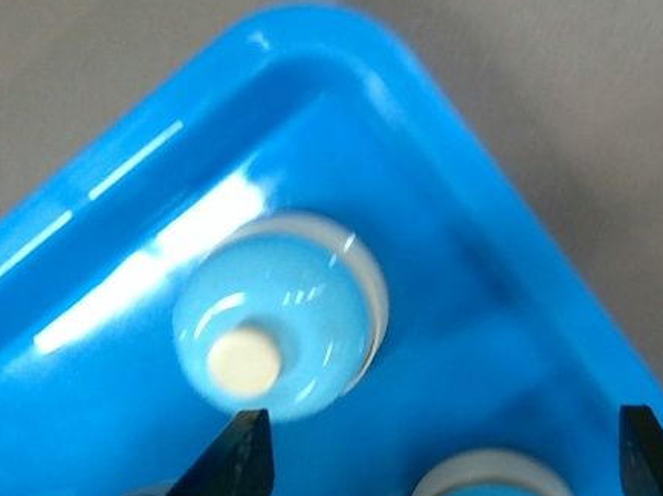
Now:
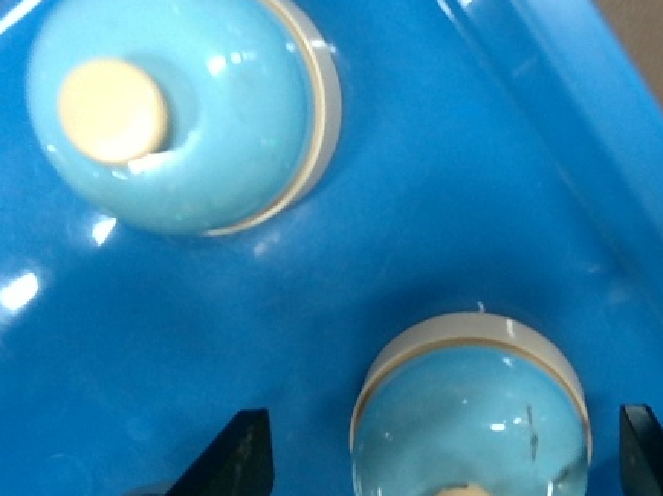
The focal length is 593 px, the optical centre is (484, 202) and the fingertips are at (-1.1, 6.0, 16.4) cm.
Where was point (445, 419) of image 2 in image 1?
out of view
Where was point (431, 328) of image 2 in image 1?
[461, 466]
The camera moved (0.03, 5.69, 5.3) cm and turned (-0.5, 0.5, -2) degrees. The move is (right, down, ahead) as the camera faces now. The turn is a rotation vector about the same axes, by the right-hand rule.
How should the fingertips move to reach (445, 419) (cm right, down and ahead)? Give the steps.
Same point in image 1: out of view, so can't triangulate
Depth ≈ 13.2 cm
Right of the camera = (x - centre x) × depth / focal length = (445 - 484) × 13.2 / 593 = -0.9 cm
Down from the camera = (y - centre y) × depth / focal length = (419 - 202) × 13.2 / 593 = 4.8 cm
From the fingertips = (right, down, depth) - fingertips = (-0.9, 4.8, 13.2) - (-1.1, 6.0, 16.4) = (0.2, -1.2, -3.2) cm
Would the fingertips close on that exact spot? maybe
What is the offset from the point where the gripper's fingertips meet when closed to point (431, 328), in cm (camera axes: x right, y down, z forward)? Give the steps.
Same point in image 1: (461, 466)
Lens distortion: small
Without the rotation = (461, 466) rotated by (0.5, -0.5, 2) degrees = (447, 459)
Disparity in y = 459 - 328 = 131 px
Pixels from centre = 459 - 202 = 257 px
Depth = (focal length × move down - pixels from centre × move ahead) / disparity = (593 × 5.69 - 257 × 5.3) / 131 = (3374.17 - 1362.1) / 131 = 2012.07 / 131 = 15.4 cm
Right of the camera = (x - centre x) × depth / focal length = (431 - 484) × 15.4 / 593 = -1.4 cm
Down from the camera = (y - centre y) × depth / focal length = (328 - 202) × 15.4 / 593 = 3.3 cm
From the fingertips = (right, down, depth) - fingertips = (-1.4, 3.3, 15.4) - (-1.1, 6.0, 16.4) = (-0.3, -2.7, -1.0) cm
Would the fingertips close on that exact spot? no
